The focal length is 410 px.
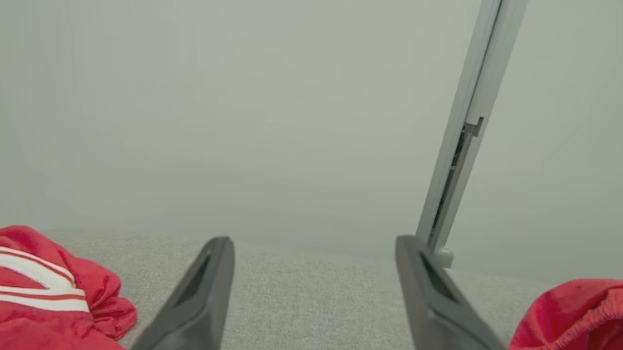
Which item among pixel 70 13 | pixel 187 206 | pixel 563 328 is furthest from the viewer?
pixel 187 206

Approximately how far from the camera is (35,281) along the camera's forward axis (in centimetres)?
23.9

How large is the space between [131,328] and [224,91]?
471mm

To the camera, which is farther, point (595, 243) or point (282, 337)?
point (595, 243)

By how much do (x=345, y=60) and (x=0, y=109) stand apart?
0.584 m

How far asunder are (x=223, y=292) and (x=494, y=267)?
2.685 ft

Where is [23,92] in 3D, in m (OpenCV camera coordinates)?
(-0.475, -0.136, 0.682)

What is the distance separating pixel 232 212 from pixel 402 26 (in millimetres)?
438

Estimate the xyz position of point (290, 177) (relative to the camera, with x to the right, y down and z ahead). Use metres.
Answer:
(-0.038, 0.006, 0.740)

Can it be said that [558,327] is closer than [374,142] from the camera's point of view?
Yes

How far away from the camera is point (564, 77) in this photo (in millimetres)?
680

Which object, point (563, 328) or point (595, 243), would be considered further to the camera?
point (595, 243)

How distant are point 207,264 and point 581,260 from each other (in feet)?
2.992

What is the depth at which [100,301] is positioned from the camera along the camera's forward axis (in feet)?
0.894

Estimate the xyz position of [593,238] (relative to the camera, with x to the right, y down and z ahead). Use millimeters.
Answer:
(555, 126, 777)

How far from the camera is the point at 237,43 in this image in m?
0.663

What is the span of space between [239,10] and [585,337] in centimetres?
60.8

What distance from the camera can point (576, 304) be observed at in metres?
0.274

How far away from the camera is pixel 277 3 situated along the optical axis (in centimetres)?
64.5

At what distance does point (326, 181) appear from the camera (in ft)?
2.437

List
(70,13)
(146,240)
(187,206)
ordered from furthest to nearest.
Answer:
(187,206), (70,13), (146,240)

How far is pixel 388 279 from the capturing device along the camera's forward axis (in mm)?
409

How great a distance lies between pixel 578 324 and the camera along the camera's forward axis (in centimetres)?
25.2
